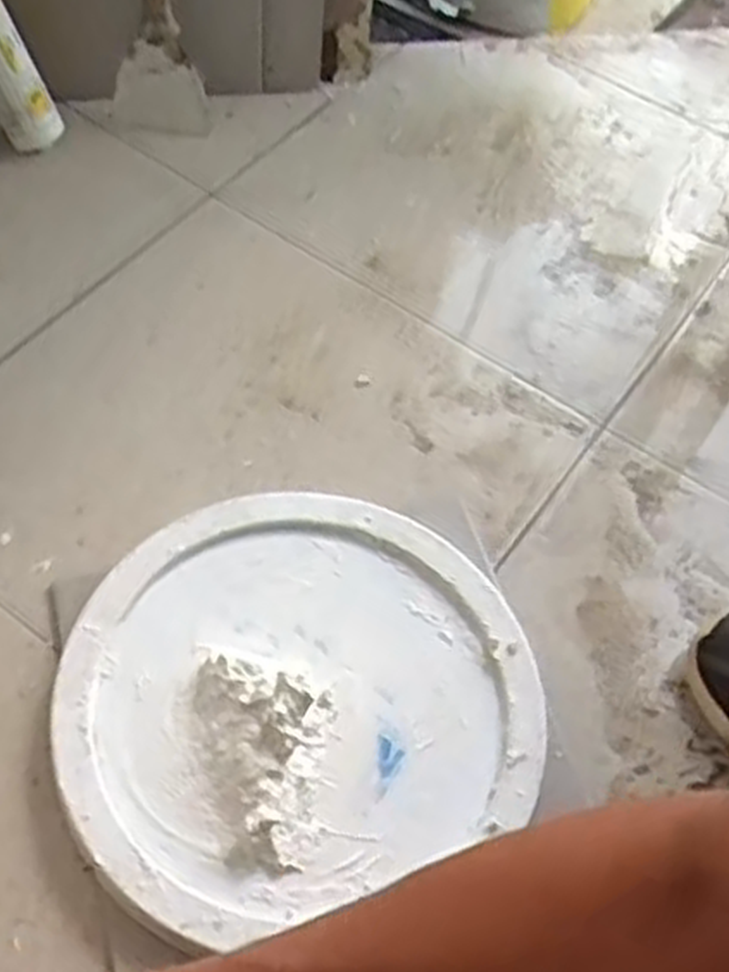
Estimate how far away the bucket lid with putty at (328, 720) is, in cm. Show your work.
Endpoints: (49, 720), (548, 720)
Actual span ≈ 31.1 cm
Apparent span = 548 - 49 = 499 px
Focal length ≈ 1060 px
Depth = focal length × actual span / apparent span = 1060 × 31.1 / 499 = 66.1 cm
